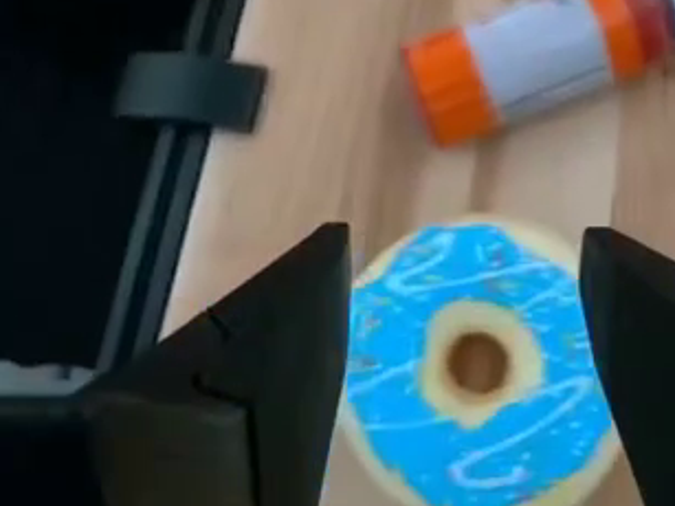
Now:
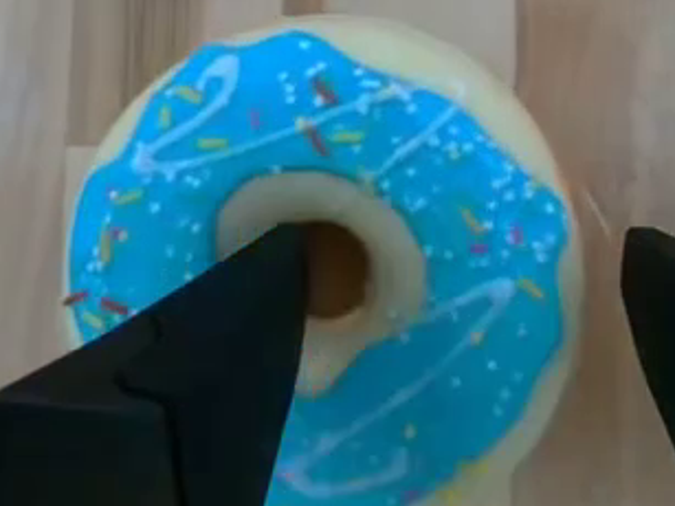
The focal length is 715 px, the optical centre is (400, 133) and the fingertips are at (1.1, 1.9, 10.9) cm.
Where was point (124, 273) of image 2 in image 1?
[377, 344]
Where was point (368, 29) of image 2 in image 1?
[524, 226]
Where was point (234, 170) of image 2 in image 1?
[444, 295]
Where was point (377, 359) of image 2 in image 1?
[510, 412]
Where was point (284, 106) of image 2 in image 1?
[476, 264]
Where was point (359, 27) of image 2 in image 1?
[519, 225]
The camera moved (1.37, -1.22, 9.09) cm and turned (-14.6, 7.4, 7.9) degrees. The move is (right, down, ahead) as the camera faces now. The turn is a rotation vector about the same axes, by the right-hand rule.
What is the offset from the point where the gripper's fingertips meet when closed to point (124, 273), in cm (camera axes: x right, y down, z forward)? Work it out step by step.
In image 1: (377, 344)
Lens distortion: small
Without the rotation = (377, 344) rotated by (14.6, -7.4, -7.9) degrees = (302, 165)
Shift in x = 302 - 124 = 178 px
Pixels from centre = 302 - 400 = -98 px
Depth = (focal length * move right - pixels from centre * move ahead) / shift = (715 * 1.37 - (-98) * 9.09) / 178 = (979.55 - (-890.82)) / 178 = 1870.37 / 178 = 10.5 cm
Right of the camera = (x - centre x) * depth / focal length = (124 - 400) * 10.5 / 715 = -4.1 cm
Down from the camera = (y - centre y) * depth / focal length = (273 - 133) * 10.5 / 715 = 2.1 cm
From the fingertips = (right, down, depth) - fingertips = (-4.1, 2.1, 10.5) - (1.1, 1.9, 10.9) = (-5.2, 0.2, -0.4) cm
Between the fingers? no
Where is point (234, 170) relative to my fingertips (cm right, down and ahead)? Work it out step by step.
In image 1: (444, 295)
Lens distortion: small
Without the rotation = (444, 295) rotated by (14.6, -7.4, -7.9) degrees = (360, 109)
Shift in x = 360 - 234 = 126 px
Pixels from centre = 360 - 400 = -40 px
Depth = (focal length * move right - pixels from centre * move ahead) / shift = (715 * 1.37 - (-40) * 9.09) / 126 = (979.55 - (-363.6)) / 126 = 1343.15 / 126 = 10.7 cm
Right of the camera = (x - centre x) * depth / focal length = (234 - 400) * 10.7 / 715 = -2.5 cm
Down from the camera = (y - centre y) * depth / focal length = (170 - 133) * 10.7 / 715 = 0.6 cm
From the fingertips = (right, down, depth) - fingertips = (-2.5, 0.6, 10.7) - (1.1, 1.9, 10.9) = (-3.6, -1.3, -0.2) cm
Between the fingers? maybe
